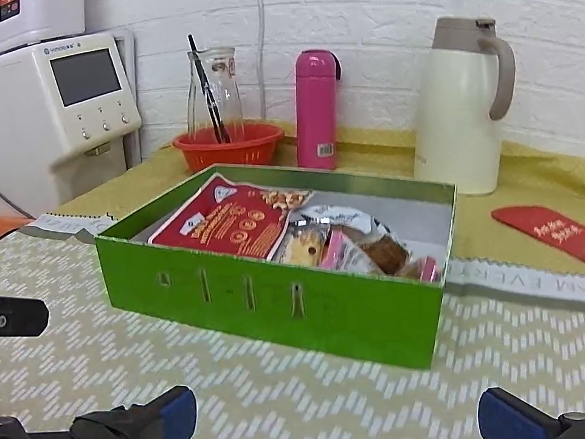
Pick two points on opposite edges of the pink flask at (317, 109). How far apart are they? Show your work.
Physical span ≈ 6.3 cm
Opposite edges: (295, 109), (335, 109)
Span in pixels = 335 - 295 = 40 px
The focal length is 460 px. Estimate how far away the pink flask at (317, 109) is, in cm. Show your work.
Distance = focal length · physical span / span in pixels = 460 · 6.3 / 40 = 72.5 cm
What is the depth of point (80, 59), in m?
0.67
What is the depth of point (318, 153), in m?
0.70
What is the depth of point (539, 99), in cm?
64.3
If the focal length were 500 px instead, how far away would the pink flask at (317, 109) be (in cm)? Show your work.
Distance = focal length · physical span / span in pixels = 500 · 6.3 / 40 = 78.8 cm
